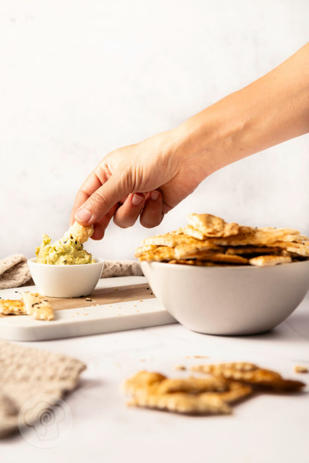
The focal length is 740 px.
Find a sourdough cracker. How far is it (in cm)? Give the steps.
Position in the image: (249, 375)
Opposite edges: (192, 366), (304, 385)
Span in pixels = √((304 - 192)² + (385 - 366)²) = 114 px
Real span ≈ 8.8 cm
Distance from the camera = focal length × real span / span in pixels = 740 × 8.8 / 114 = 57.1 cm
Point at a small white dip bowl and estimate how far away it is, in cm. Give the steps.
Position in the image: (65, 277)
Opposite edges: (32, 277), (99, 277)
Span in pixels = 99 - 32 = 67 px
Real span ≈ 7.4 cm
Distance from the camera = focal length × real span / span in pixels = 740 × 7.4 / 67 = 81.7 cm
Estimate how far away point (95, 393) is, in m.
0.57
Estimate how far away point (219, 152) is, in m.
0.86
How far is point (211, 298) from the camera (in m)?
0.67
